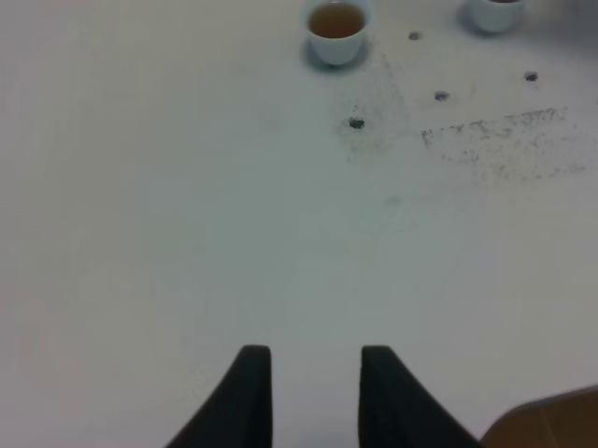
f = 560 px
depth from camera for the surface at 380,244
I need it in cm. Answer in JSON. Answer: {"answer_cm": 34.8}
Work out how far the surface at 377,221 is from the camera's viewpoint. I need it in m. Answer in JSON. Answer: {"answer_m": 0.358}
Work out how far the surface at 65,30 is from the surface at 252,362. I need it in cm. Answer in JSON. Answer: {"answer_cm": 47.0}
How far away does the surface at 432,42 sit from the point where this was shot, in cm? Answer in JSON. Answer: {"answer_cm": 44.7}
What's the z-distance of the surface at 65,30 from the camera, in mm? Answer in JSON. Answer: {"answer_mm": 492}
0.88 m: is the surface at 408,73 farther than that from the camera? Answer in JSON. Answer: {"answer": false}
